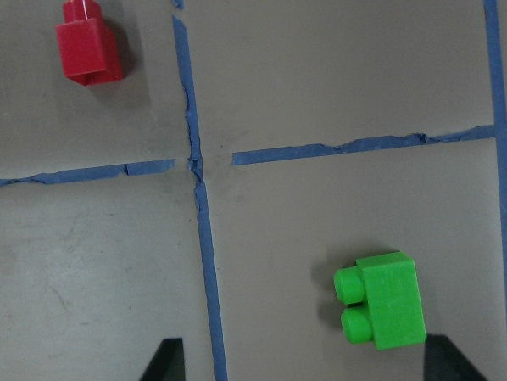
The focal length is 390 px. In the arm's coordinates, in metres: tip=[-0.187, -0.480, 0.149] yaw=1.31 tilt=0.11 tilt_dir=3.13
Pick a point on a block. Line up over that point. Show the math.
Block: at (379, 293)
Going straight down, the gripper lands at: (293, 273)
Error right in the picture ≈ 0.060 m
Error up in the picture ≈ -0.009 m
Picture right, in the arm's axes = (cos(yaw), sin(yaw)) = (cos(1.31), sin(1.31)) = (0.258, 0.966)
Picture up, in the arm's axes = (-sin(yaw), cos(yaw)) = (-0.966, 0.258)
Move = error right × picture right + error up × picture up = 0.060 × (0.258, 0.966) + (-0.009) × (-0.966, 0.258) = (0.024, 0.056) m
Goal = tip + move = (-0.187, -0.480) + (0.024, 0.056) = (-0.163, -0.424) m
Length of the move = √(0.024² + 0.056²) = 0.061 m
Lined up before moving (within 0.02 m)? 0.061 ≥ 0.02, so no
